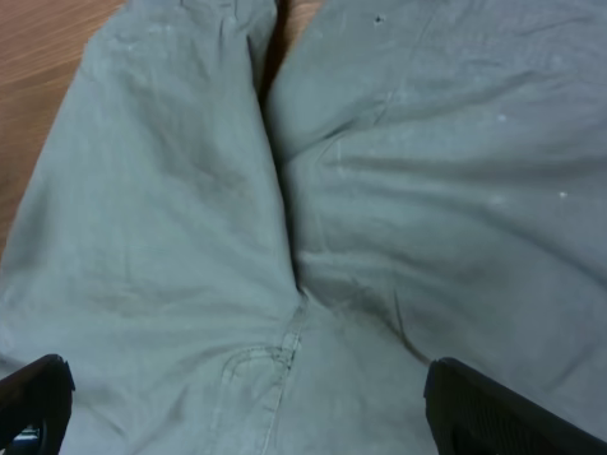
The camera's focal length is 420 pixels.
How far do the fingertips need to slide left or right to match up with the grey fabric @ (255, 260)? Answer: Should be 0.5 cm to the right.
How much reach is still needed along the approach axis to get level with the grey fabric? Answer: 18.8 cm or so.
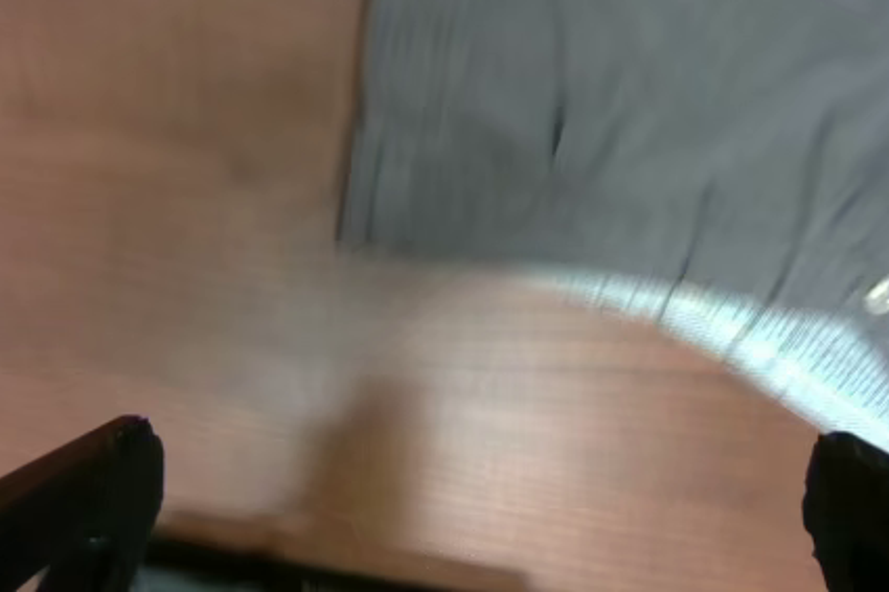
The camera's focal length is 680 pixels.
How far do the fingertips need to slide left or right to match up with the grey fabric @ (762, 59)? Answer: Should be 11.8 cm to the right.
How much reach is still needed along the approach axis to get level with the grey fabric @ (762, 59)? Answer: 22.1 cm or so.
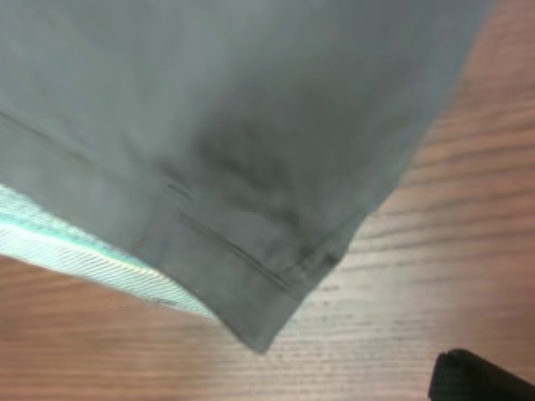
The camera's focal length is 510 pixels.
How far do the fingertips need to slide left or right to match up with the grey fabric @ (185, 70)? Answer: Should be 0.5 cm to the left.
How much reach is still needed along the approach axis to get level with the grey fabric? Answer: 15.1 cm or so.
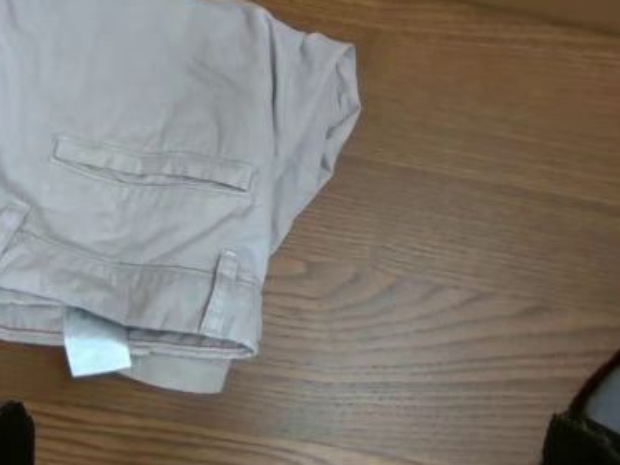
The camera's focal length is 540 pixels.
How far do the fingertips need to slide left or right to match up with the back pocket @ (158, 170)? Answer: Should be 8.6 cm to the left.
How much reach is still needed along the approach axis to get level with the back pocket @ (158, 170)? Answer: 26.5 cm or so.
